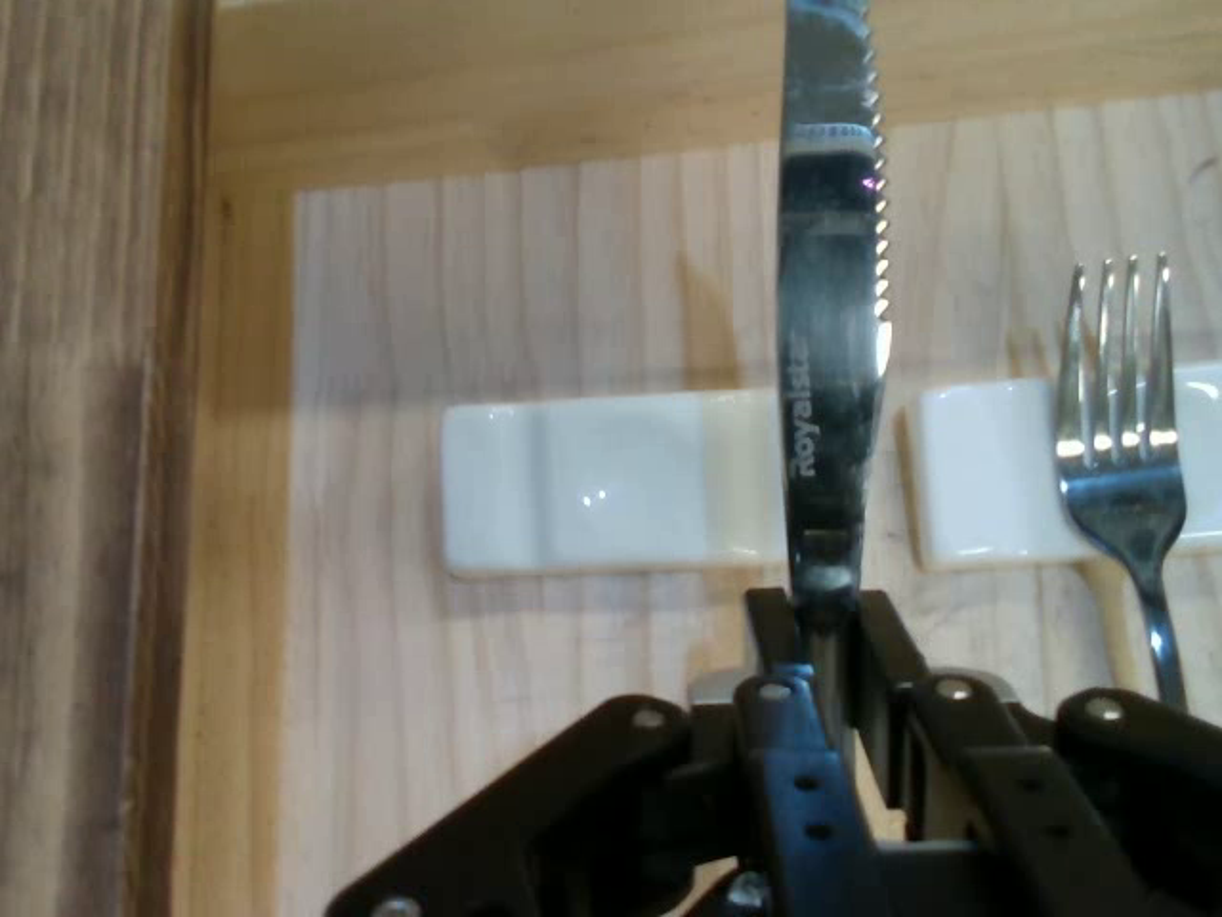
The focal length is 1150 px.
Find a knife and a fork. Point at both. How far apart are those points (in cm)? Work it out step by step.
Knife: pixel (833, 310), depth: about 16.3 cm
Fork: pixel (1117, 440), depth: about 26.4 cm
Offset in the image plane: about 8.5 cm
Depth offset = 26.4 - 16.3 = 10.1 cm
Distance = sqrt(offset in the image plane^2 + depth offset^2) = sqrt(8.5^2 + 10.1^2) = 13.2 cm
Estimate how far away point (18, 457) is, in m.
0.22
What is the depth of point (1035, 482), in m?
0.27
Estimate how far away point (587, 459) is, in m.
0.29
